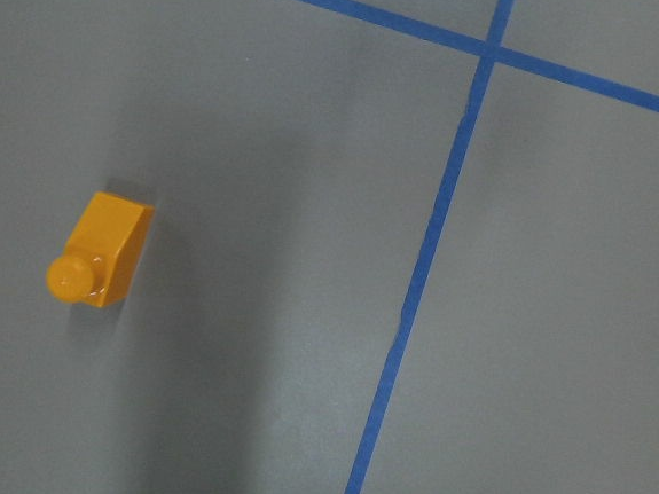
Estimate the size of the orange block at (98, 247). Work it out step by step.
Real span ≈ 6.7 cm
Edges: (81, 301), (116, 195)
Apparent span = √((116 - 81)² + (301 - 195)²) = 112 px
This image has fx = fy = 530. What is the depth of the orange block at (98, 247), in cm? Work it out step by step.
Depth = focal length × real span / apparent span = 530 × 6.7 / 112 = 31.7 cm
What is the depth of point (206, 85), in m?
0.339
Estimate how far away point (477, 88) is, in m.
0.343
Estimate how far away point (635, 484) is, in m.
0.364
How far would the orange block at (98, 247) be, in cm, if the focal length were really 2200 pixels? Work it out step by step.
Depth = focal length × real span / apparent span = 2200 × 6.7 / 112 = 131.6 cm
